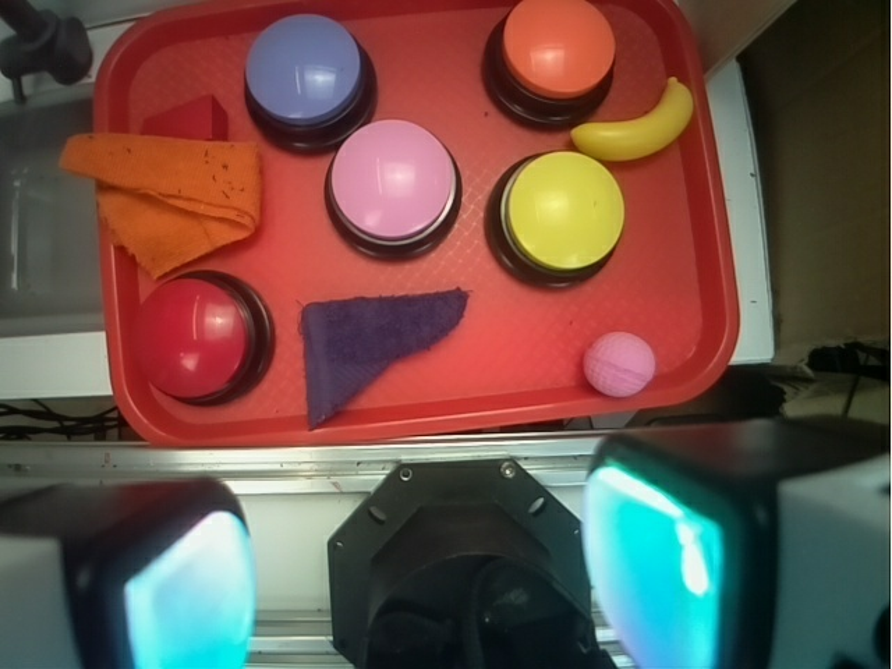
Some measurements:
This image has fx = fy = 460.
The true width of the yellow button is 0.072 metres.
Straight-line distance, the red tray seen at 509,365 to the yellow button seen at 565,209: 0.104 metres.
Comparing the yellow button with the red tray, the nearer to the camera is the yellow button.
